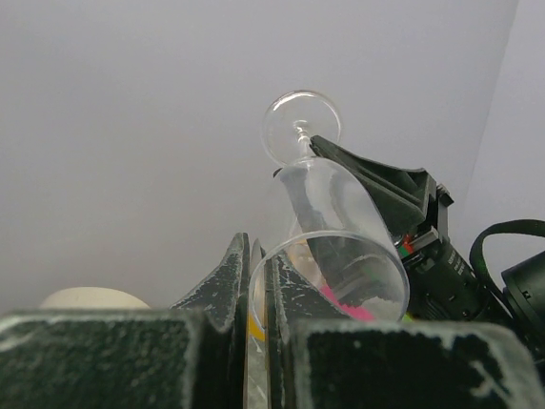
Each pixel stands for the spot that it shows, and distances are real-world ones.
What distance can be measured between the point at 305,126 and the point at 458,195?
85.1 centimetres

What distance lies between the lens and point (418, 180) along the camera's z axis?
27.8 cm

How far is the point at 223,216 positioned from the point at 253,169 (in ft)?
0.360

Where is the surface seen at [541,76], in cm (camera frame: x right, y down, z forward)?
(56.9, -27.0, 79.0)

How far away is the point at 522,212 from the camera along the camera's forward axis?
88.6 cm

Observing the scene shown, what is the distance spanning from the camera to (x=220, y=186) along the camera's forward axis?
2.272ft

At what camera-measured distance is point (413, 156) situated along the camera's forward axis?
87.8 cm

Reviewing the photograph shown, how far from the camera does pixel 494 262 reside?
978 mm

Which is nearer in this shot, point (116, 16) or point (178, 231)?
point (116, 16)

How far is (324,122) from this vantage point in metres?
0.299

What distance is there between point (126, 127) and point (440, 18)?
642mm

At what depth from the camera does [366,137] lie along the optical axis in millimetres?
793

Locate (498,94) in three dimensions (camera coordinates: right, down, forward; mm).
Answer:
(534, -259, 880)

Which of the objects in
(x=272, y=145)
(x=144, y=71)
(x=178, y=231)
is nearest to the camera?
(x=272, y=145)

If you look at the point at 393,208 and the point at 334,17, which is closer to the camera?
the point at 393,208

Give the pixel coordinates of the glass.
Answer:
(341,230)

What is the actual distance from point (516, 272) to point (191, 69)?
51.2 centimetres

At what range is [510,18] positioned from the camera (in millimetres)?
820
